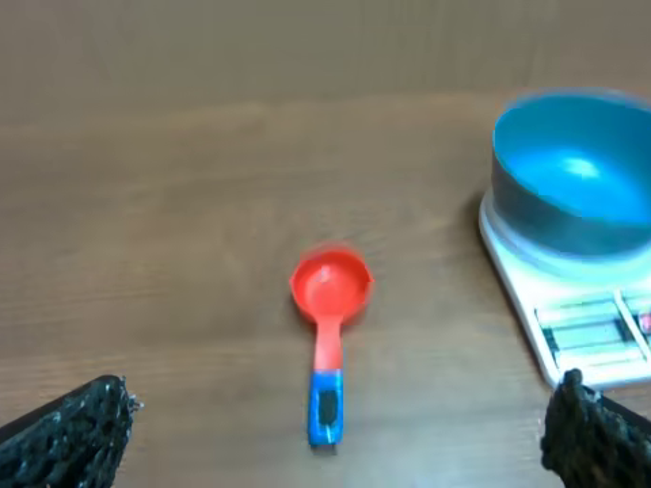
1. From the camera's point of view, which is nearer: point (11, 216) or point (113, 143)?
point (11, 216)
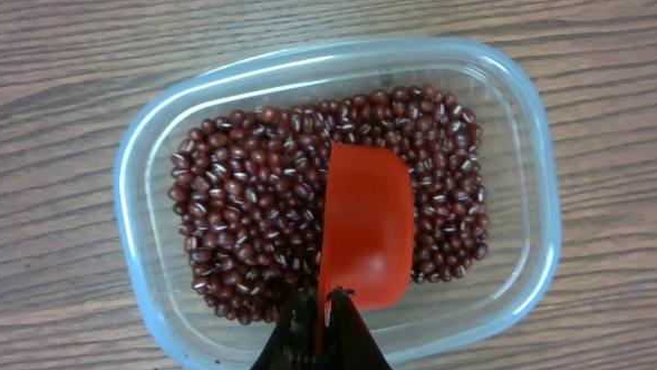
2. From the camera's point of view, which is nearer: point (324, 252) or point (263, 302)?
point (324, 252)
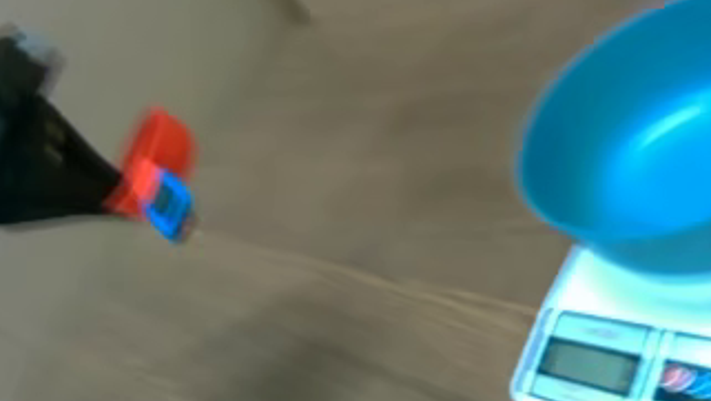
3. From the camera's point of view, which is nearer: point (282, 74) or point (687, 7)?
point (687, 7)
